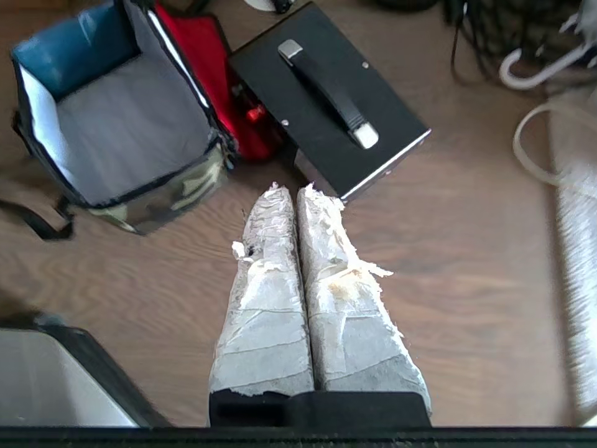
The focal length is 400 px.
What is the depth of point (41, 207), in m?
0.69
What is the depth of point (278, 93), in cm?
57.3
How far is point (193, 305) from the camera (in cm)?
65.4
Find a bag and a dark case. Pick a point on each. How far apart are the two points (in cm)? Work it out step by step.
Bag: pixel (123, 132), depth ≈ 70.9 cm
Dark case: pixel (339, 114), depth ≈ 54.9 cm
Difference across the image ≈ 35.2 cm
Depth difference = 70.9 − 54.9 = 16.0 cm
Distance = √(difference across the image² + depth difference²) = √(35.2² + 16.0²) = 38.7 cm
